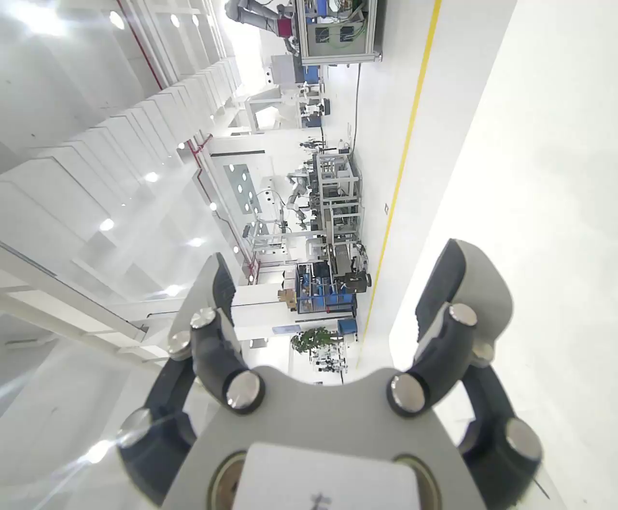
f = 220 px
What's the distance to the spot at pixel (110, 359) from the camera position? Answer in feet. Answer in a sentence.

From the look of it, the spot at pixel (110, 359) is 11.9 feet from the camera.

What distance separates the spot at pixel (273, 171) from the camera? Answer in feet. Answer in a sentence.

In camera coordinates, the spot at pixel (273, 171) has a depth of 20.3 feet.

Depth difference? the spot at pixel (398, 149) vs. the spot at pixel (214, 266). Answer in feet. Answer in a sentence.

Along the viewing axis, the spot at pixel (398, 149) lies beyond the spot at pixel (214, 266) by 7.0 feet.

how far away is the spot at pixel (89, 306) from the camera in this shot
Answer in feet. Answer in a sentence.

In this image, the depth of the spot at pixel (89, 306) is roughly 9.8 feet.

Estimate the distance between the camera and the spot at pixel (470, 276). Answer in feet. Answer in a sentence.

The depth of the spot at pixel (470, 276) is 0.3 feet.

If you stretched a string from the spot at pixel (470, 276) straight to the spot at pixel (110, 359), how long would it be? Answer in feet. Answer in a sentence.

The straight-line distance between the spot at pixel (470, 276) and the spot at pixel (110, 359) is 18.1 feet.

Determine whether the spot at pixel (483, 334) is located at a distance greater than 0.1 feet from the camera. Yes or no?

yes

